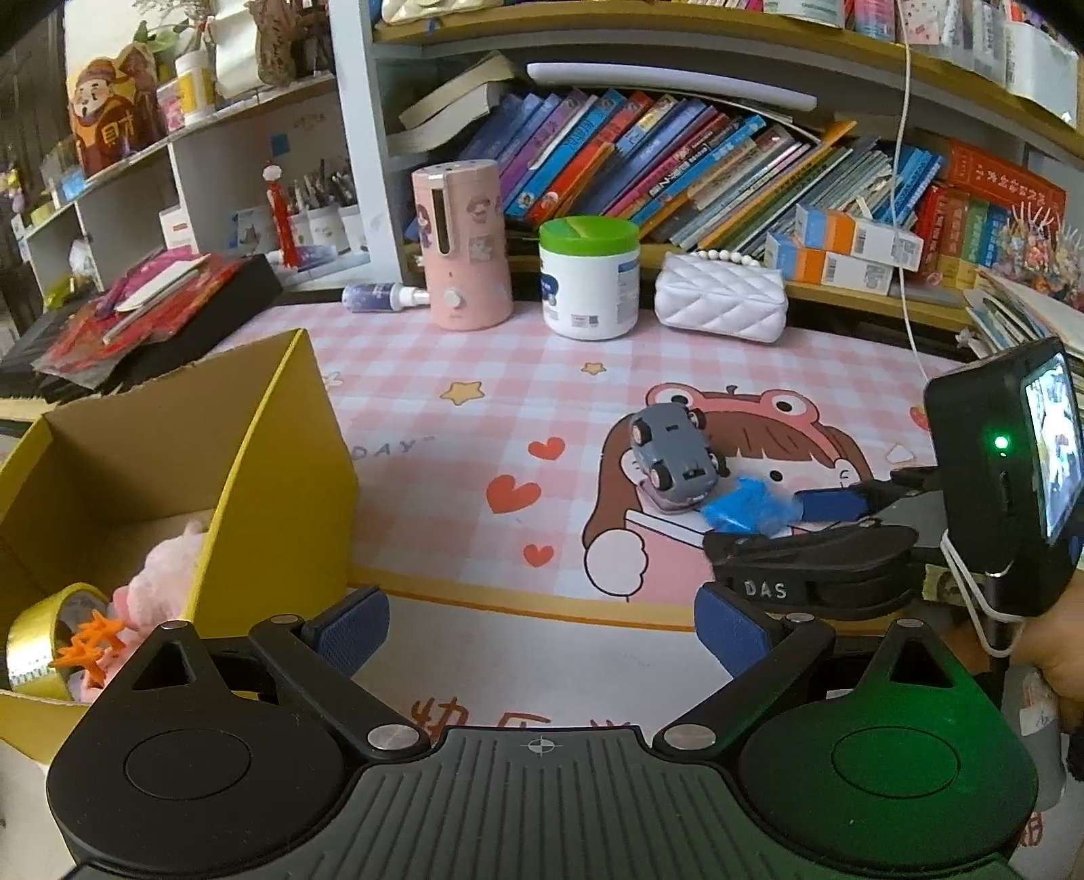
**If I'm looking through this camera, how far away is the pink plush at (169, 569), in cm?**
It's 17.8cm away.

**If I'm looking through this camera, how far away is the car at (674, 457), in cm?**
It's 27.4cm away.

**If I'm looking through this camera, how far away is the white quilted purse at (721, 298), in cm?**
It's 41.8cm away.

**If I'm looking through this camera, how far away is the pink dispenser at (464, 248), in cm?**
It's 43.2cm away.

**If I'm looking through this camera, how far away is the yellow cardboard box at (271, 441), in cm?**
It's 19.3cm away.

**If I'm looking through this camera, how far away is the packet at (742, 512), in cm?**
It's 26.1cm away.

